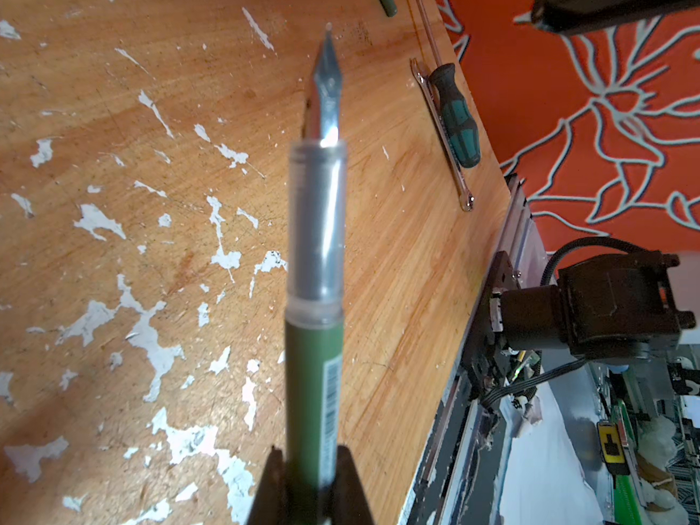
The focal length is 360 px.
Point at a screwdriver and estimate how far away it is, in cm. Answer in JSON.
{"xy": [459, 123], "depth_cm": 39.5}
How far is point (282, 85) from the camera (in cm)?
23.7
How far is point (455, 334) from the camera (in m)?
0.342
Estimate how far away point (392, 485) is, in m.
0.239
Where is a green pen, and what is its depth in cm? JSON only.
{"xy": [313, 469], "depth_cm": 7.1}
